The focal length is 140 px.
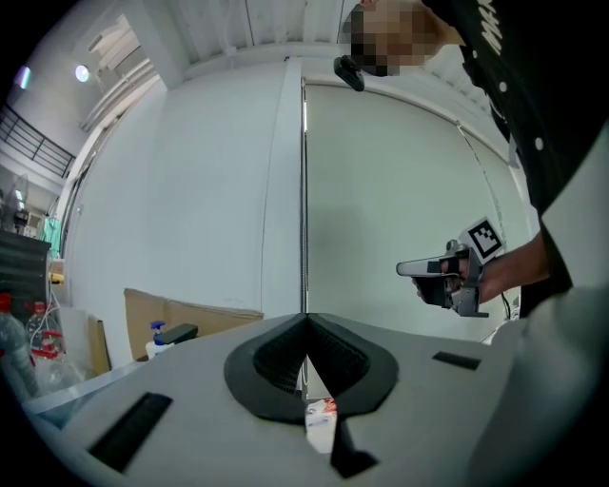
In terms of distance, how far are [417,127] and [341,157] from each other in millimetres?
811

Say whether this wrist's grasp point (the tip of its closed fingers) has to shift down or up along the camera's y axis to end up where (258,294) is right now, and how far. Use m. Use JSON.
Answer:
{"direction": "down", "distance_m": 0.082}

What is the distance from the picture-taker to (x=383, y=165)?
0.667 m

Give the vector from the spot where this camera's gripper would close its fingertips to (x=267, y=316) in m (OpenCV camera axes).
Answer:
(-0.104, 0.136, 0.225)

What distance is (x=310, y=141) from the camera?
684 mm

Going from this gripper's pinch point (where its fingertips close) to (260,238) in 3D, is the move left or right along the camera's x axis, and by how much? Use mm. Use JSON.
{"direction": "left", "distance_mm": 132}

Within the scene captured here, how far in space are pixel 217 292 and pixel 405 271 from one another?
45.4 cm

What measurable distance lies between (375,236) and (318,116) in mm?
803

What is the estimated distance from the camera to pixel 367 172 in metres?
0.653

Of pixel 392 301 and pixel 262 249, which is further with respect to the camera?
pixel 392 301

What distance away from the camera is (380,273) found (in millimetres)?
557

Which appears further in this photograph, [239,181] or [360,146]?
[360,146]

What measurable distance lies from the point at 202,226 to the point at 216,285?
0.619ft

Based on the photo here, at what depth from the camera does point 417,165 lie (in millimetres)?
681

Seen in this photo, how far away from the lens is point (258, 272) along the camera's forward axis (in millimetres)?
361

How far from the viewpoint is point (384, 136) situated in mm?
714

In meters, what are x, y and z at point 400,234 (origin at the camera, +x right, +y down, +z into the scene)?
(0.433, -0.035, 0.593)

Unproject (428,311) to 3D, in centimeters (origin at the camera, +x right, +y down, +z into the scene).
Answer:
(58.5, 33.2, 52.3)

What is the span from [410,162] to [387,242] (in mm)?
555

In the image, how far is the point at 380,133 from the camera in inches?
28.20

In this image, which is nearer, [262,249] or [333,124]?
[262,249]

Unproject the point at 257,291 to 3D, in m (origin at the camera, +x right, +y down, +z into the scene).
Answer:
(-0.125, 0.128, 0.350)

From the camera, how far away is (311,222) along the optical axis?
59.9 cm

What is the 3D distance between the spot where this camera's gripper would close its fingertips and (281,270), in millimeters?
261

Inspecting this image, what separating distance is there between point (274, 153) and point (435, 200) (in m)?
0.869
